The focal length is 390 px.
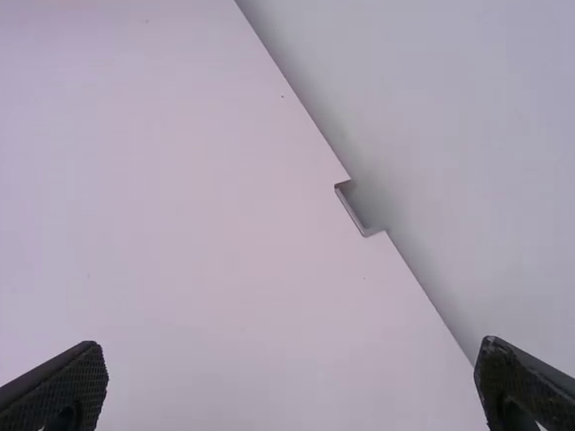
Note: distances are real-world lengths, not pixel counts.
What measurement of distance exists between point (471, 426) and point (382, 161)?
0.260 metres

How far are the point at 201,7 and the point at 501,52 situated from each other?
13.77 inches

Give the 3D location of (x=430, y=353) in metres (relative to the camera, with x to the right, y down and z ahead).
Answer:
(0.130, 0.126, 0.348)

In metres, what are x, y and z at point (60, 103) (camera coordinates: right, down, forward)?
(-0.193, -0.095, 0.325)

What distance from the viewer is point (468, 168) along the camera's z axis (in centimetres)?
33.8

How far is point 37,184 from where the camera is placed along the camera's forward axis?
28.3 cm

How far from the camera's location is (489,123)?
314mm

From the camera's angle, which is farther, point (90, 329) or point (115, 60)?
point (115, 60)

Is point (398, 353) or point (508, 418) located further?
point (398, 353)

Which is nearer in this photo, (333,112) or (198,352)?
(198,352)

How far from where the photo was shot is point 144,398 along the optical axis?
24.2cm

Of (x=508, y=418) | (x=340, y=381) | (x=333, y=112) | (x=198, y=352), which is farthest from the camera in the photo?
(x=333, y=112)

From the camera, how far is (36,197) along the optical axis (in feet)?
0.911

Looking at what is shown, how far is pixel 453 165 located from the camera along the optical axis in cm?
34.9

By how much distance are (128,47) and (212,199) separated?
19.1cm

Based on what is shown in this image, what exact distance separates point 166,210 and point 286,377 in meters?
0.161

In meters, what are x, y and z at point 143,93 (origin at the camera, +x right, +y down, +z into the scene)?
(-0.137, -0.116, 0.367)

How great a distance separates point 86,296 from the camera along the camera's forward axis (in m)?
0.258

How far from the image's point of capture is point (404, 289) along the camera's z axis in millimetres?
375

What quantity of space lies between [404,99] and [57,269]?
328mm

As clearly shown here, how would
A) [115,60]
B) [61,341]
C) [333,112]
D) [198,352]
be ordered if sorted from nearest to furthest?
1. [61,341]
2. [198,352]
3. [115,60]
4. [333,112]

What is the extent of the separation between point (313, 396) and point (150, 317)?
132mm

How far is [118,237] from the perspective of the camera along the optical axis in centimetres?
28.7
